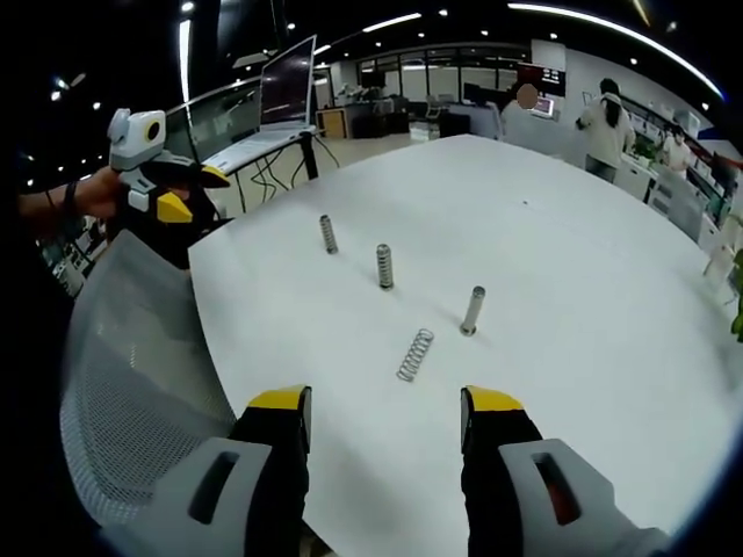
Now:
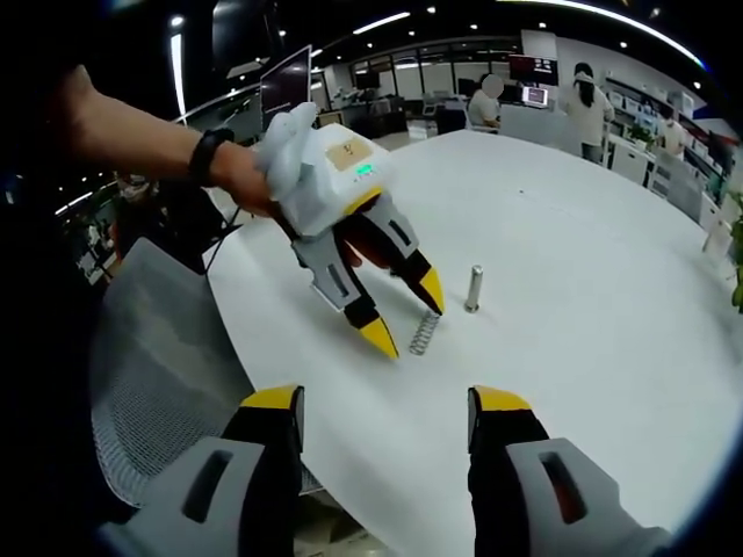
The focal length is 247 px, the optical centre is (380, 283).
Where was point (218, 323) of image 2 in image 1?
[198, 323]
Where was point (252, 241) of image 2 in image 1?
[239, 236]
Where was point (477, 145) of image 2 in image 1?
[480, 151]
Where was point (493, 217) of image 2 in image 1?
[496, 229]
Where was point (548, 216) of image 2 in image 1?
[552, 231]
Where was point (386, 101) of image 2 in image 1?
[389, 101]
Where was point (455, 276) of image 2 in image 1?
[454, 295]
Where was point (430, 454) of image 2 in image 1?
[414, 489]
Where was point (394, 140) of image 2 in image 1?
[394, 141]
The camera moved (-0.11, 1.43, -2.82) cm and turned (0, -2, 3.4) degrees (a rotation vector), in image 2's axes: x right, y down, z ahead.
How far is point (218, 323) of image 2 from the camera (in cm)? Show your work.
In image 1: (198, 323)
Lens distortion: too large to triangulate
Estimated depth ≈ 36.0 cm
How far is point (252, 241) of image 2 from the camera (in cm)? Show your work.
In image 1: (239, 236)
Lens distortion: too large to triangulate
Estimated depth ≈ 46.9 cm
